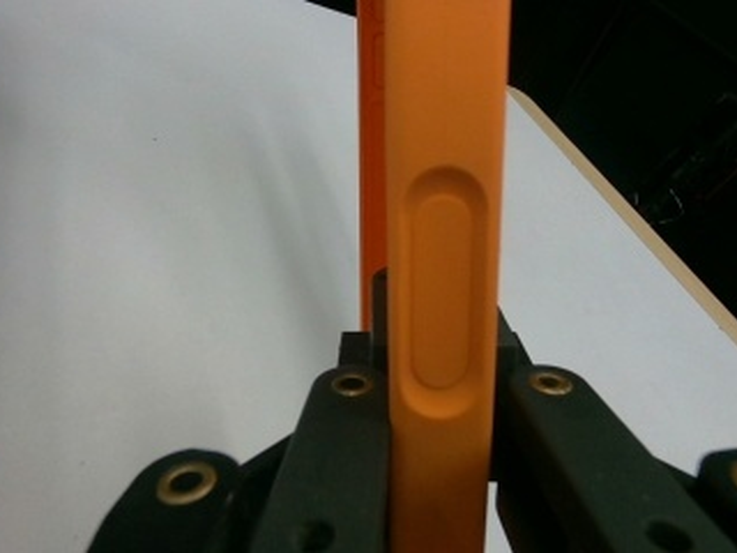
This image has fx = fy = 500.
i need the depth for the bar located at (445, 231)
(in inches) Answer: about 2.3 in
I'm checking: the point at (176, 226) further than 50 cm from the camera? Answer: nope
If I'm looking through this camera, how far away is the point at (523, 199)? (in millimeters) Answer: about 382 mm
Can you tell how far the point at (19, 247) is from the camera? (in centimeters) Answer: about 18.4 cm
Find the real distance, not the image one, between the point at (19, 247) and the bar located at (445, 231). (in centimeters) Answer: about 18.5 cm
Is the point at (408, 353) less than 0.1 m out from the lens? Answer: yep
